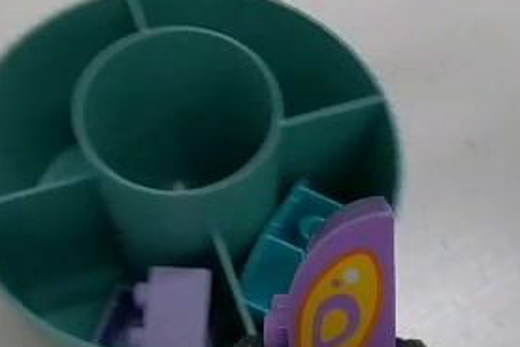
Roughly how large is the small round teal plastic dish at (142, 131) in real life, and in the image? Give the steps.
Physical span ~ 15.0 cm
Edges: (10, 300), (316, 23)
Apparent span = sqrt((316 - 10)**2 + (300 - 23)**2) = 413 px
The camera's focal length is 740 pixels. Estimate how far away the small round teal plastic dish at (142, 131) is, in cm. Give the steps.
Depth = focal length * physical span / apparent span = 740 * 15.0 / 413 = 26.9 cm
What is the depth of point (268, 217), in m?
0.256
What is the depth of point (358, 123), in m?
0.270
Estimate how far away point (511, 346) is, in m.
0.336
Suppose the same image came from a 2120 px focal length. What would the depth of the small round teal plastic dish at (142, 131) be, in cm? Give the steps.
Depth = focal length * physical span / apparent span = 2120 * 15.0 / 413 = 77.0 cm
